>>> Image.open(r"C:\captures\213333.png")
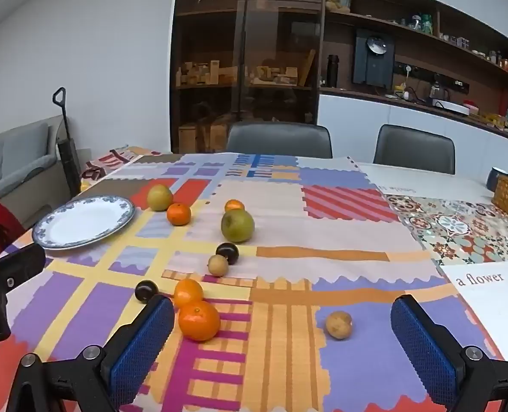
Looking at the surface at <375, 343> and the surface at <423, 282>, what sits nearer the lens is the surface at <375, 343>.
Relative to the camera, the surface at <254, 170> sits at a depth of 711 mm.
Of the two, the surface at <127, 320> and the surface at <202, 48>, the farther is the surface at <202, 48>.
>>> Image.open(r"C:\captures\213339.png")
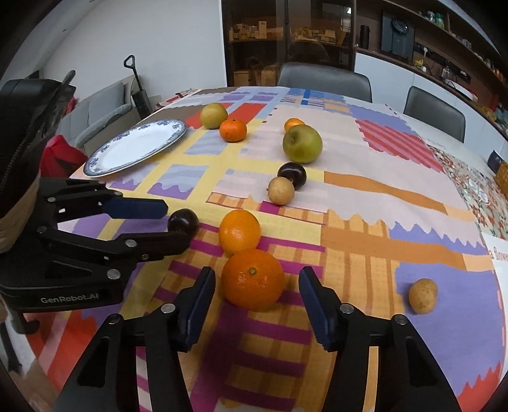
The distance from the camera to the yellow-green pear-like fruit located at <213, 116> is 294 mm.
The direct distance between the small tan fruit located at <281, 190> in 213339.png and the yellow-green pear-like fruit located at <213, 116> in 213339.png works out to 215 mm.
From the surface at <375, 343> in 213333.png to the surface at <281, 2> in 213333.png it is 1616 mm.
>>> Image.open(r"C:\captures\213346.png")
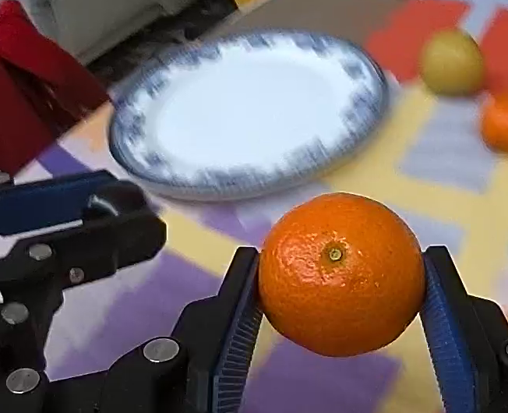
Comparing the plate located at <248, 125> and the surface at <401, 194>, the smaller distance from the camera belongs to the surface at <401, 194>.
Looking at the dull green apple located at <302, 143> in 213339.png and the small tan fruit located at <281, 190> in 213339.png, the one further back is the dull green apple.
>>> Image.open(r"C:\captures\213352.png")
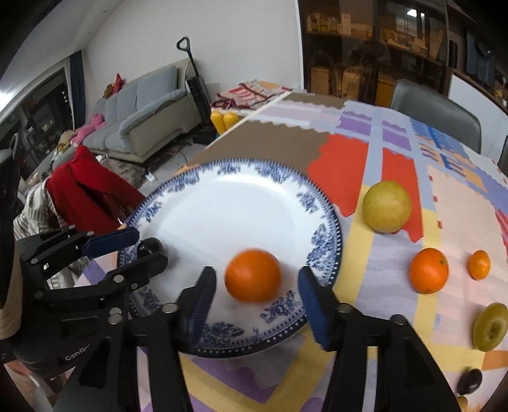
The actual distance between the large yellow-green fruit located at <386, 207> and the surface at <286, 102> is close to 394 mm.
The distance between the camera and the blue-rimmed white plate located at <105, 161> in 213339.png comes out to 274 mm.
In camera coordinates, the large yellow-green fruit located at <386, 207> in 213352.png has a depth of 140 mm.
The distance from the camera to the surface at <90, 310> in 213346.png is 270 mm.
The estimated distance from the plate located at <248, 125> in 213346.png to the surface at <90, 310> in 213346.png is 176 mm.
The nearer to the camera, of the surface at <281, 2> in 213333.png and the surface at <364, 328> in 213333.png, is the surface at <364, 328> in 213333.png.
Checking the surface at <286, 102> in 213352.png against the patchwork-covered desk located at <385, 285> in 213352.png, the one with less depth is the patchwork-covered desk located at <385, 285> in 213352.png.
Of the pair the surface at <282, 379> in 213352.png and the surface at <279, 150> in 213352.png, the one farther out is the surface at <279, 150> in 213352.png.
